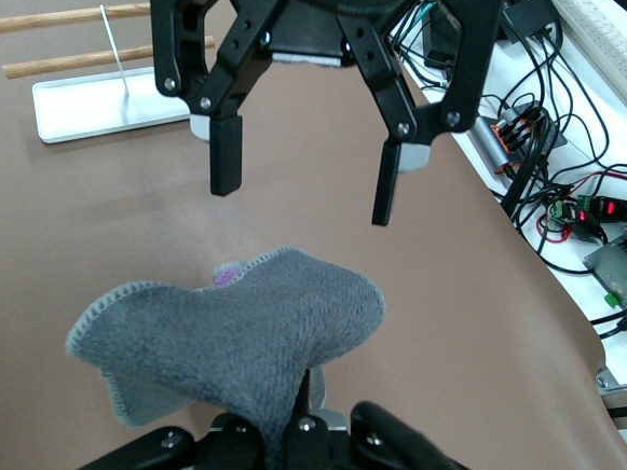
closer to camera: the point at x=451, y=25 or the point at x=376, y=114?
the point at x=376, y=114
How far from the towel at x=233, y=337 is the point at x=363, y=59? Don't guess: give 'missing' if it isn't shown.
132 millimetres
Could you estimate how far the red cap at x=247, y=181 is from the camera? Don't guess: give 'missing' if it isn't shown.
missing
